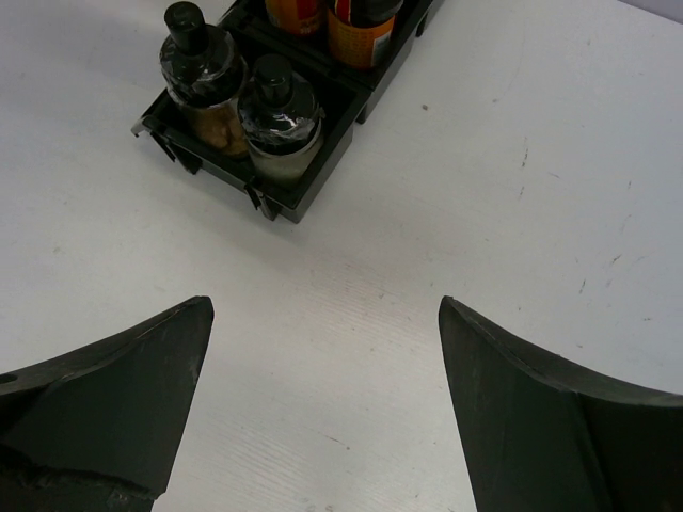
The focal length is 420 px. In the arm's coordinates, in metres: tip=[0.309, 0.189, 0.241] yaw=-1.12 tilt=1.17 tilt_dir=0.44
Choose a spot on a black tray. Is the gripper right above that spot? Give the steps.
Black tray: pixel (349, 93)
Going straight down, the gripper lands at: (331, 352)
Offset right in the image ≈ 0.014 m
Offset up in the image ≈ 0.201 m
Image right, in the arm's axes = (cos(yaw), sin(yaw)) = (cos(-1.12), sin(-1.12)) = (0.436, -0.900)
Image up, in the arm's axes = (-sin(yaw), cos(yaw)) = (0.900, 0.436)
Move = offset right × image right + offset up × image up = 0.014 × (0.436, -0.900) + 0.201 × (0.900, 0.436) = (0.187, 0.075) m
Goal = tip + move = (0.309, 0.189) + (0.187, 0.075) = (0.496, 0.264) m
Length of the move = √(0.187² + 0.075²) = 0.201 m
Lined up (within 0.02 m)? 0.201 ≥ 0.02, so no
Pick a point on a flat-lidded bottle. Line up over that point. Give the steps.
Flat-lidded bottle: pixel (281, 112)
Going straight down, the gripper lands at: (331, 352)
Offset right in the image ≈ -0.035 m
Offset up in the image ≈ 0.151 m
Image right, in the arm's axes = (cos(yaw), sin(yaw)) = (cos(-1.12), sin(-1.12)) = (0.436, -0.900)
Image up, in the arm's axes = (-sin(yaw), cos(yaw)) = (0.900, 0.436)
Move = offset right × image right + offset up × image up = -0.035 × (0.436, -0.900) + 0.151 × (0.900, 0.436) = (0.121, 0.097) m
Goal = tip + move = (0.309, 0.189) + (0.121, 0.097) = (0.430, 0.286) m
Length of the move = √(0.121² + 0.097²) = 0.155 m
Already lined up (within 0.02 m)? 0.155 ≥ 0.02, so no
